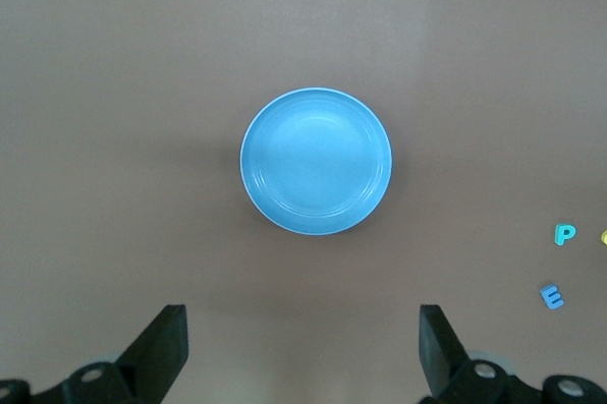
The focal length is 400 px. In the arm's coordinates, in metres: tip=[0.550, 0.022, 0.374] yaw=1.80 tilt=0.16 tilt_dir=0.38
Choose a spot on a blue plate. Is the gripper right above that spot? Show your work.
Blue plate: pixel (316, 155)
Where the gripper would land: (314, 141)
Gap right in the image ~ 0.002 m
Gap up in the image ~ -0.019 m
Image right, in the arm's axes = (cos(yaw), sin(yaw)) = (cos(1.80), sin(1.80)) = (-0.227, 0.974)
Image up, in the arm's axes = (-sin(yaw), cos(yaw)) = (-0.974, -0.227)
Move = gap right * image right + gap up * image up = 0.002 * (-0.227, 0.974) + (-0.019) * (-0.974, -0.227) = (0.018, 0.006) m
New position = tip + move = (0.550, 0.022) + (0.018, 0.006) = (0.568, 0.028) m
Length of the move = sqrt(0.018**2 + 0.006**2) = 0.019 m
Lined up (within 0.02 m)? 0.019 < 0.02, so yes
